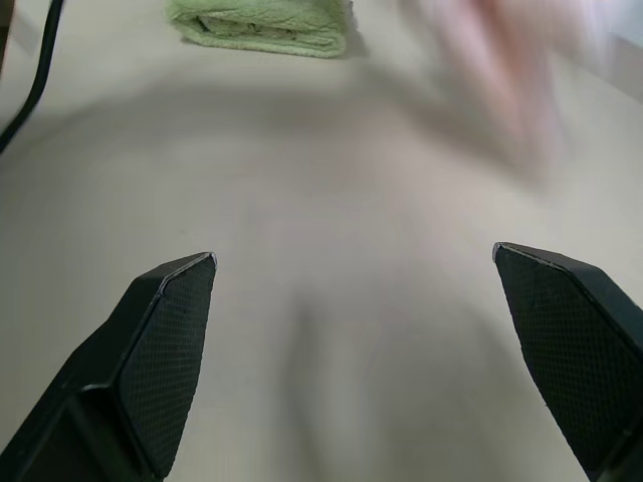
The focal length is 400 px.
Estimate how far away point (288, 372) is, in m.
0.155
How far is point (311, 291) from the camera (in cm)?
18.1
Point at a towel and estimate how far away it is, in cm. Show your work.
Location: (295, 27)
Edge pixels: (177, 29), (348, 29)
Size in the image = 348 - 177 = 171 px
True size: about 15.3 cm
Depth = focal length * true size / size in the image = 400 * 15.3 / 171 = 35.8 cm
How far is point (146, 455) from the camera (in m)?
0.063
